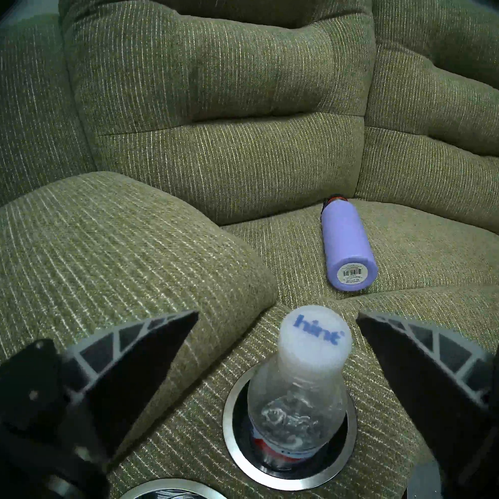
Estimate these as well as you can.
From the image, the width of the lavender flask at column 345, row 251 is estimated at 71 millimetres.
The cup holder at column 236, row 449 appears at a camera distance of 164 millimetres.
